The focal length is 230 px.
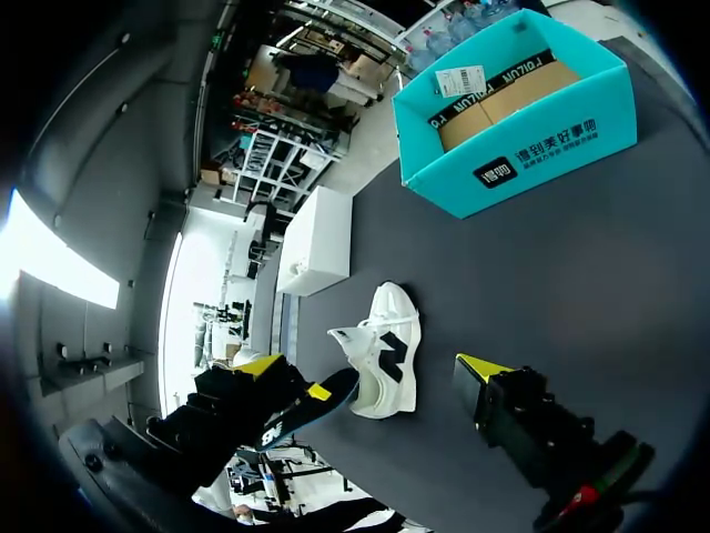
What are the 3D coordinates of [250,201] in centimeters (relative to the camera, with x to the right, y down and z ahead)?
(-252.5, -149.0, 420.8)

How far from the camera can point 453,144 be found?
0.454m

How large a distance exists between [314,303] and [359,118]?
11.213ft

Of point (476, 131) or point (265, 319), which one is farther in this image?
point (265, 319)

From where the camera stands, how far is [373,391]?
407 mm

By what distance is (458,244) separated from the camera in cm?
42.0

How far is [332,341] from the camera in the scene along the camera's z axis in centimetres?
75.1

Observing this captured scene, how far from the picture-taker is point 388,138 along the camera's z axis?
2279mm

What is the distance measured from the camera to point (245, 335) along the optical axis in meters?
3.495

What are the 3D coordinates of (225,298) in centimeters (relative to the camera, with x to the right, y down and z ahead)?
(-253.7, 43.0, 346.6)

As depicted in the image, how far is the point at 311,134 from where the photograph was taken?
2931 mm

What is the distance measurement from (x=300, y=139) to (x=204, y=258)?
9.225ft

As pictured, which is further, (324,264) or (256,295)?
(256,295)

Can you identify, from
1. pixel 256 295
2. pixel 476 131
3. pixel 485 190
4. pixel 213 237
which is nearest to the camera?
pixel 485 190

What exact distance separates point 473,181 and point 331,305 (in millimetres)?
625

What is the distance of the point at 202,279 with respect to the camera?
138.81 inches

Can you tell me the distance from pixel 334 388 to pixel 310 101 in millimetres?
4950

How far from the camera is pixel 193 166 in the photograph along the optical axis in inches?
134.00

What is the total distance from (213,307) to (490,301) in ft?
6.031

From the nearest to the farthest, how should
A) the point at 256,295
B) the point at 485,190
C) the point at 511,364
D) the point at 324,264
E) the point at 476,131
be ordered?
the point at 511,364 < the point at 485,190 < the point at 476,131 < the point at 324,264 < the point at 256,295

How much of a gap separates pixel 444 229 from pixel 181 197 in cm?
538.6

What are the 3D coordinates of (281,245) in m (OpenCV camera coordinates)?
(-0.732, -0.221, 1.777)

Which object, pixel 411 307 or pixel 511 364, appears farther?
pixel 411 307
